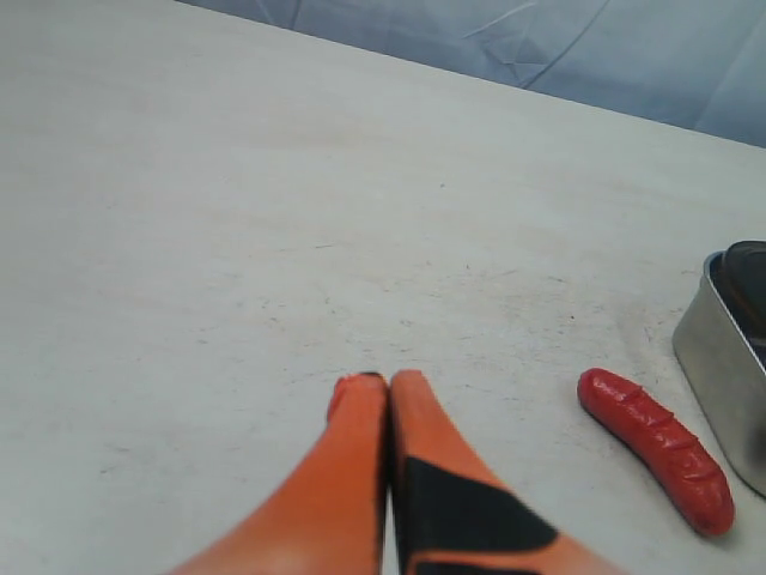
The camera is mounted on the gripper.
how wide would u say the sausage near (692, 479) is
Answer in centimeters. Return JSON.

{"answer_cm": 2.6}

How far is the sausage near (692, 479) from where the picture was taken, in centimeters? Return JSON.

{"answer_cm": 28.3}

